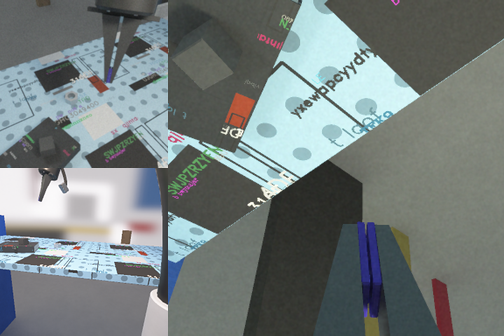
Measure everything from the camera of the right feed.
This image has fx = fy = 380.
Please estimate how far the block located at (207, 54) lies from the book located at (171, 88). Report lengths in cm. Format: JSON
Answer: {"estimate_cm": 8.4}
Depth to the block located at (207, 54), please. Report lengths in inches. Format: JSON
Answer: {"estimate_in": 10.3}
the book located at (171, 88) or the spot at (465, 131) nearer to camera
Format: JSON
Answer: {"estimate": "book located at (171, 88)"}
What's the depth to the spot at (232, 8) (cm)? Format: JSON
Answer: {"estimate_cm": 26.9}
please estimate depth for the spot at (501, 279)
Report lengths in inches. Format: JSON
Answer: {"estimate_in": 98.4}
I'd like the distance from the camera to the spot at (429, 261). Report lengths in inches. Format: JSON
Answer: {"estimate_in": 93.1}
